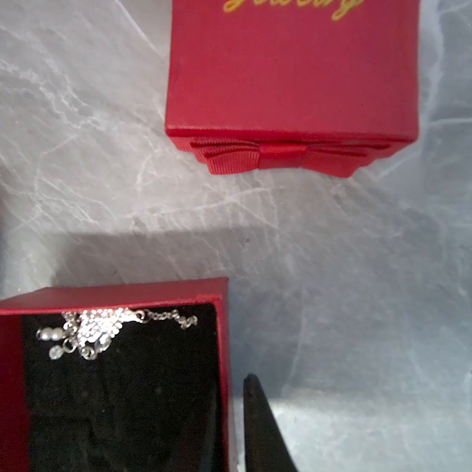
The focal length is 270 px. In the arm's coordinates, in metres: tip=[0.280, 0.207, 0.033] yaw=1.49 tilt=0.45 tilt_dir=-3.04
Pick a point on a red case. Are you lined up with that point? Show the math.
Red case: at (293, 87)
Where the gripper would land: (236, 361)
Offset right in the image ~ 0.020 m
Offset up in the image ~ 0.097 m
Image right, in the arm's axes = (cos(yaw), sin(yaw)) = (cos(1.49), sin(1.49)) = (0.081, 0.997)
Image up, in the arm's axes = (-sin(yaw), cos(yaw)) = (-0.997, 0.081)
Move = offset right * image right + offset up * image up = 0.020 * (0.081, 0.997) + 0.097 * (-0.997, 0.081) = (-0.095, 0.028) m
Target = tip + move = (0.280, 0.207) + (-0.095, 0.028) = (0.185, 0.235) m
Distance to move = sqrt((-0.095)**2 + 0.028**2) = 0.099 m
Lined up (within 0.02 m)? 0.099 >= 0.02, so no
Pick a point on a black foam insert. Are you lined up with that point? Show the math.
Black foam insert: at (110, 408)
Where the gripper would land: (236, 361)
Offset right in the image ~ -0.043 m
Offset up in the image ~ -0.006 m
Image right, in the arm's axes = (cos(yaw), sin(yaw)) = (cos(1.49), sin(1.49)) = (0.081, 0.997)
Image up, in the arm's axes = (-sin(yaw), cos(yaw)) = (-0.997, 0.081)
Move = offset right * image right + offset up * image up = -0.043 * (0.081, 0.997) + (-0.006) * (-0.997, 0.081) = (0.002, -0.043) m
Target = tip + move = (0.280, 0.207) + (0.002, -0.043) = (0.282, 0.164) m
Distance to move = sqrt(0.002**2 + (-0.043)**2) = 0.043 m
Lined up (within 0.02 m)? 0.043 >= 0.02, so no
